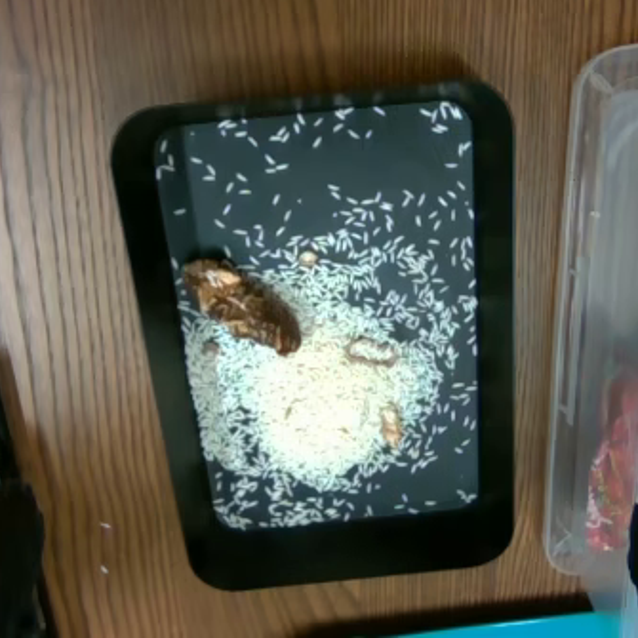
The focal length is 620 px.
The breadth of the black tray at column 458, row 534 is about 206 mm.
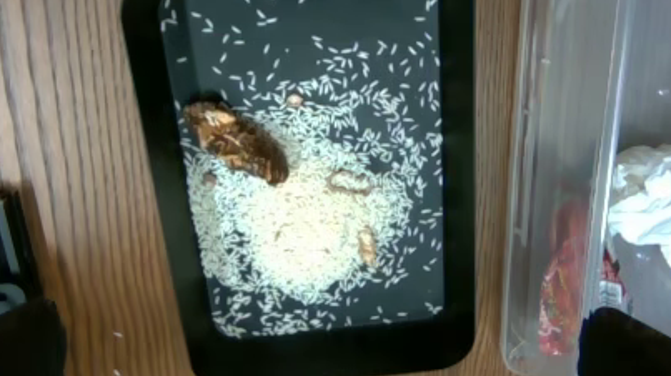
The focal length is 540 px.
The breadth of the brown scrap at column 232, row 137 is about 27 mm.
